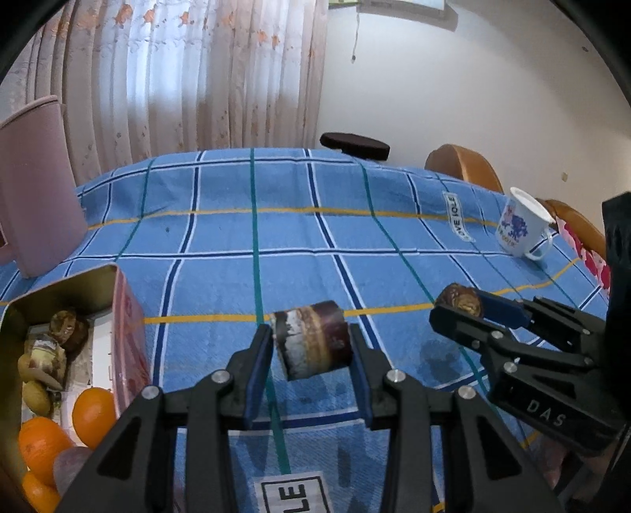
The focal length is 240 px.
Query: Which is the more faraway one, the tin box at x=118, y=316 or point x=384, y=94? Return JSON.
Result: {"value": "point x=384, y=94"}
Query: Is the blue checked tablecloth at x=300, y=245 or point x=394, y=168 the nearer one? Return JSON.
Result: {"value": "blue checked tablecloth at x=300, y=245"}
Query: Range to point x=185, y=194 in cm? Roughly is fine. Return JSON.
Result: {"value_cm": 27}
Query: Depth of point x=264, y=73 from the viewer in cm? Roughly is fine. Return JSON.
Result: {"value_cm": 118}
Query: distance camera point x=294, y=296
(Unit: cm) Roughly is fine. Return JSON.
Result: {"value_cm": 19}
Query: How far apart are the blue checked tablecloth at x=300, y=245 and the tin box at x=118, y=316 in real space, point to point in cm? Roughly is fine. Return JSON.
Result: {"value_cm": 18}
Query: Need depth of point x=432, y=135 from the camera. (Unit: cm) Roughly is fine. Return JSON.
Result: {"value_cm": 186}
Query: Tell me the distance from the camera to point x=471, y=138. (Unit: cm) Roughly is fine. Return JSON.
Result: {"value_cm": 172}
